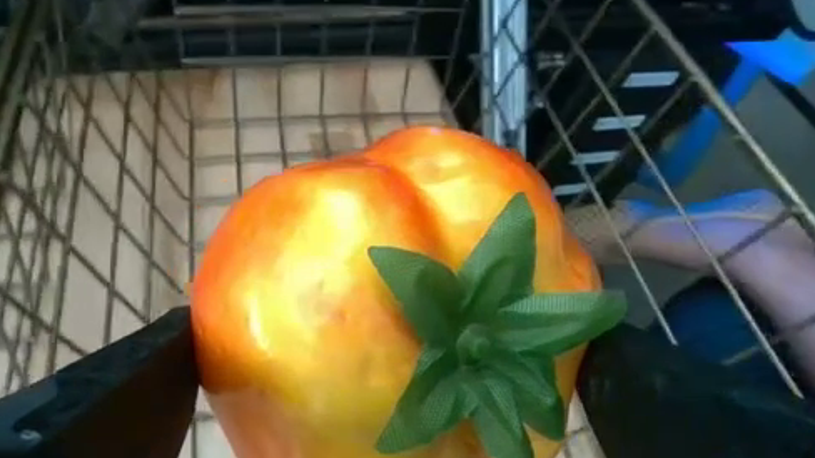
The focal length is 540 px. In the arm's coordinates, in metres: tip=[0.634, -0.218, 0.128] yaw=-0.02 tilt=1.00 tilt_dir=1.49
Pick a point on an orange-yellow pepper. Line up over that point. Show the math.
Orange-yellow pepper: pixel (371, 336)
Spot straight below the gripper: (392, 336)
Offset right in the picture ≈ -0.008 m
Offset up in the picture ≈ -0.013 m
Picture right, in the arm's axes = (cos(yaw), sin(yaw)) = (cos(-0.02), sin(-0.02)) = (1.000, -0.020)
Picture up, in the arm's axes = (-sin(yaw), cos(yaw)) = (0.020, 1.000)
Move = offset right * picture right + offset up * picture up = -0.008 * (1.000, -0.020) + (-0.013) * (0.020, 1.000) = (-0.008, -0.013) m
Goal = tip + move = (0.634, -0.218) + (-0.008, -0.013) = (0.626, -0.231) m
Length of the move = sqrt((-0.008)^2 + (-0.013)^2) = 0.015 m
Already lined up (within 0.02 m)? 0.015 < 0.02, so yes
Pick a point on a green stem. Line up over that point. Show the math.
Green stem: pixel (481, 336)
Spot straight below the gripper: (392, 336)
Offset right in the picture ≈ 0.009 m
Offset up in the picture ≈ -0.013 m
Picture right, in the arm's axes = (cos(yaw), sin(yaw)) = (cos(-0.02), sin(-0.02)) = (1.000, -0.020)
Picture up, in the arm's axes = (-sin(yaw), cos(yaw)) = (0.020, 1.000)
Move = offset right * picture right + offset up * picture up = 0.009 * (1.000, -0.020) + (-0.013) * (0.020, 1.000) = (0.009, -0.013) m
Goal = tip + move = (0.634, -0.218) + (0.009, -0.013) = (0.643, -0.231) m
Length of the move = sqrt(0.009^2 + (-0.013)^2) = 0.016 m
Already lined up (within 0.02 m)? 0.016 < 0.02, so yes
